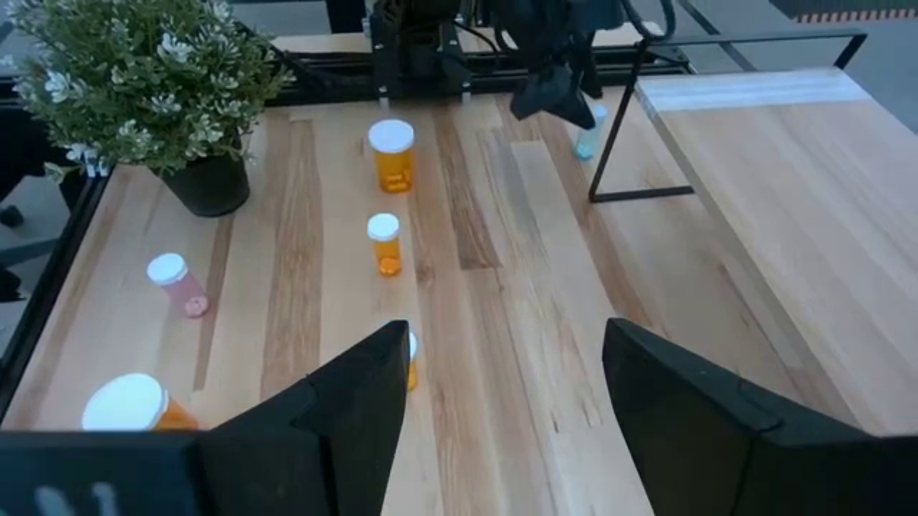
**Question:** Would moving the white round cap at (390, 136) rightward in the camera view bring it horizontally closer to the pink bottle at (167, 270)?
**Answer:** no

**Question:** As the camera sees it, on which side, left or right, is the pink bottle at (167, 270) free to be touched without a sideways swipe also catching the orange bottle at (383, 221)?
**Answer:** left

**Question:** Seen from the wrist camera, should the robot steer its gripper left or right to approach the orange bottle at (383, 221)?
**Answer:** left

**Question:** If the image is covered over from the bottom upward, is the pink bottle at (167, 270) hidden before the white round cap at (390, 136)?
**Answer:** yes

